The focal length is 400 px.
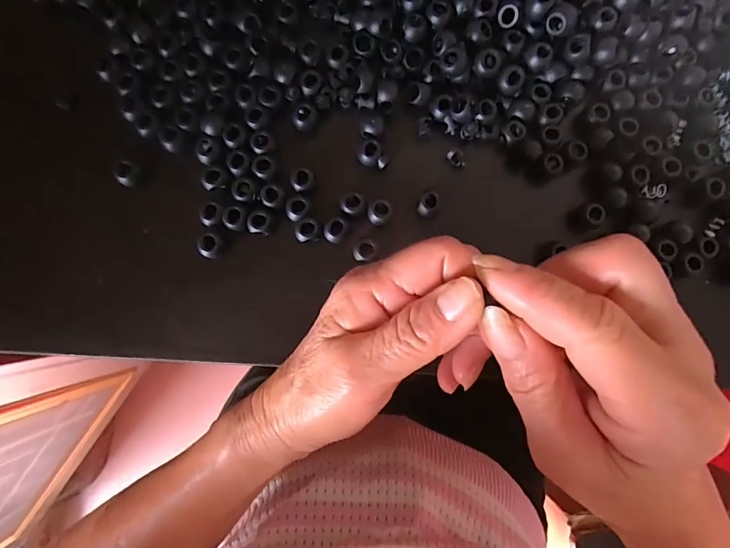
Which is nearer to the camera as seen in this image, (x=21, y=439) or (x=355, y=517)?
(x=355, y=517)

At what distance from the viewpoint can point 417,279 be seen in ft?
0.539

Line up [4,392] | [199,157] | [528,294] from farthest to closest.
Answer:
[4,392] > [199,157] > [528,294]

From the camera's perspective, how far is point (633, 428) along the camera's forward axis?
13.1 cm

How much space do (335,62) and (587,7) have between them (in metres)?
0.144

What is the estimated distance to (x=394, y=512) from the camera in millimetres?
272

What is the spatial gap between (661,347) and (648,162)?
150 millimetres

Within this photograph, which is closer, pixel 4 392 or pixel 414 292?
pixel 414 292

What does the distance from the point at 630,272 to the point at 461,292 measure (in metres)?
0.055

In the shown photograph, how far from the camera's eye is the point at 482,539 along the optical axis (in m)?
0.285

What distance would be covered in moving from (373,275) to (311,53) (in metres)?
0.152

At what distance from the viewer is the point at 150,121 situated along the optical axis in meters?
0.231

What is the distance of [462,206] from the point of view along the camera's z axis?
245mm

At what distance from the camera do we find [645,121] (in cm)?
23.6

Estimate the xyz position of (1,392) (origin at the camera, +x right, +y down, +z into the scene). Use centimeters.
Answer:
(-43.6, 14.2, 48.4)

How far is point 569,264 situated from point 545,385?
0.145ft

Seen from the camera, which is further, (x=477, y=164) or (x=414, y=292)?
(x=477, y=164)

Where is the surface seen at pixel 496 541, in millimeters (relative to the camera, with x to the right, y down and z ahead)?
(93, 190, 286)

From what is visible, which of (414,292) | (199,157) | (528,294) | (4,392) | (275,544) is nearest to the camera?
(528,294)

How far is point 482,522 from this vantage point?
0.291 metres

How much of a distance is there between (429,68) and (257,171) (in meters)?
0.117

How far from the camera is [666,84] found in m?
0.238

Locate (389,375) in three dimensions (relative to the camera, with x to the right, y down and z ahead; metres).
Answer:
(0.009, 0.039, 0.153)
